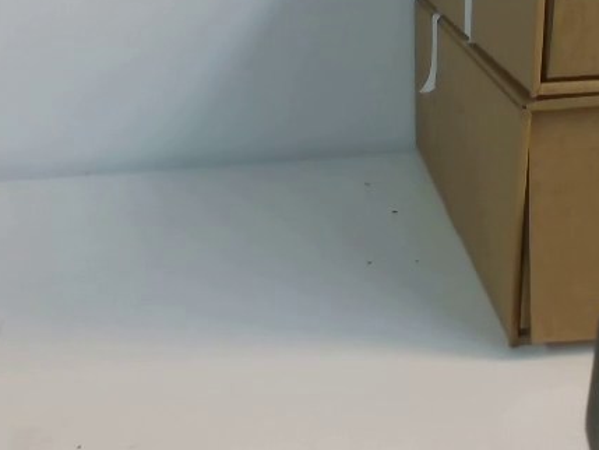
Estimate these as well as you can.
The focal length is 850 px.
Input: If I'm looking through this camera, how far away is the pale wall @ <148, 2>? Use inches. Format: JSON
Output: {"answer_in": 29.2}
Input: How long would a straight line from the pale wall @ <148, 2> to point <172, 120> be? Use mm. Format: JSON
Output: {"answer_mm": 109}
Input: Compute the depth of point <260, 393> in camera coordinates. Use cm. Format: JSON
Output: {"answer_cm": 46.2}
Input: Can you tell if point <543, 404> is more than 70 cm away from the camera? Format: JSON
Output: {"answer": false}
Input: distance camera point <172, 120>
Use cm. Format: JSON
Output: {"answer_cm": 78.8}
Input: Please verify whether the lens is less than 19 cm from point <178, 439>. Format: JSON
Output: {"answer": false}
